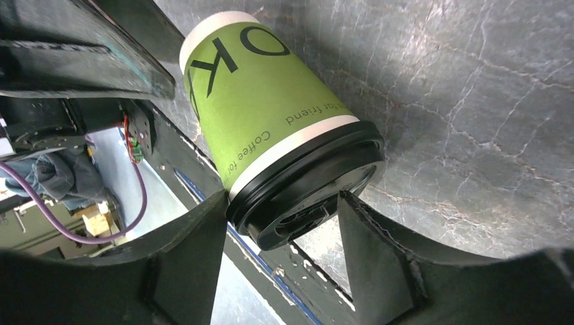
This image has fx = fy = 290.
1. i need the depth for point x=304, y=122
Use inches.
Close to 4.8 in.
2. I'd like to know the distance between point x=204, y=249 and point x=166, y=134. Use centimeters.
About 31.3 cm.
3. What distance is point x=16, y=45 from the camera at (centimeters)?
The camera is 12.7 cm from point x=16, y=45.
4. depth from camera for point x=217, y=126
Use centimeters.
I'd say 14.2 cm.
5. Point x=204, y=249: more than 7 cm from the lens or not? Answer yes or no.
yes
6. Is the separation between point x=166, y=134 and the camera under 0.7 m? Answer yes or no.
yes
